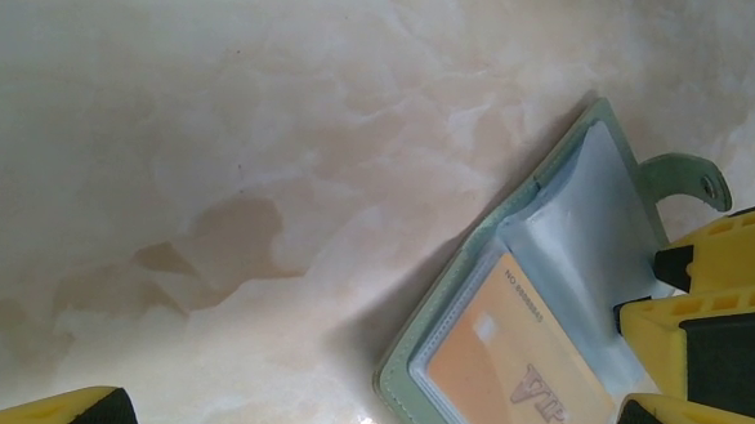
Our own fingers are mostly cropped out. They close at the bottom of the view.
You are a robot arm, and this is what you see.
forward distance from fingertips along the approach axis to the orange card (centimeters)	6.6
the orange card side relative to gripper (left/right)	right
